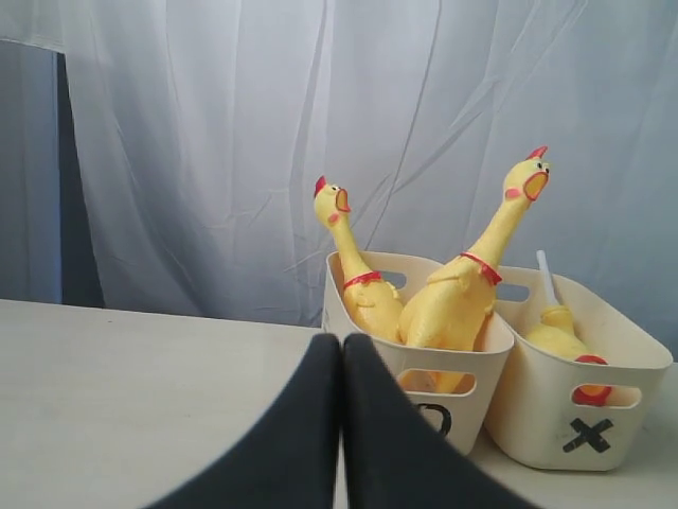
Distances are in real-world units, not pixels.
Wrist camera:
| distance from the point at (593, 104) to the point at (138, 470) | 81 centimeters. |
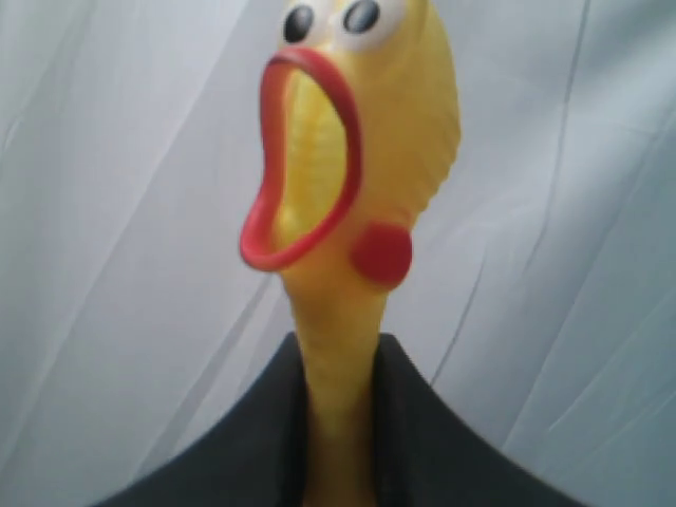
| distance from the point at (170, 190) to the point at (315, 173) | 34 centimeters. |
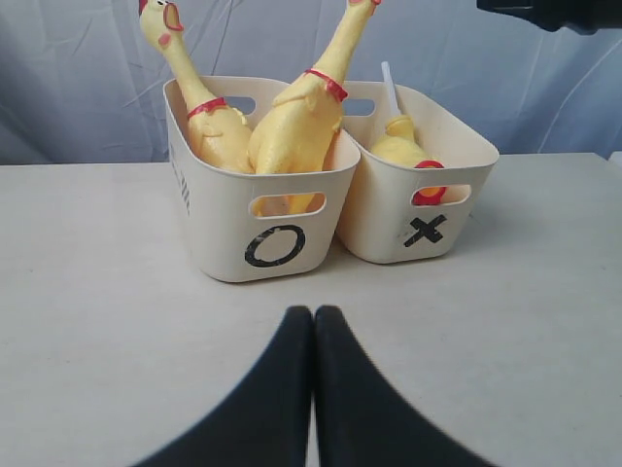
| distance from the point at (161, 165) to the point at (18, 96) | 29 centimeters. |
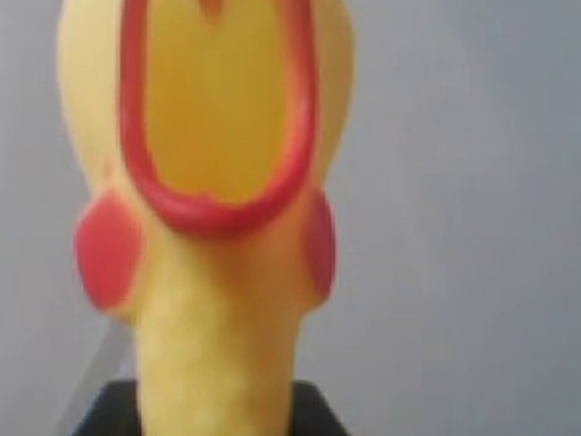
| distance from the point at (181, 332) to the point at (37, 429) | 33 centimeters. |
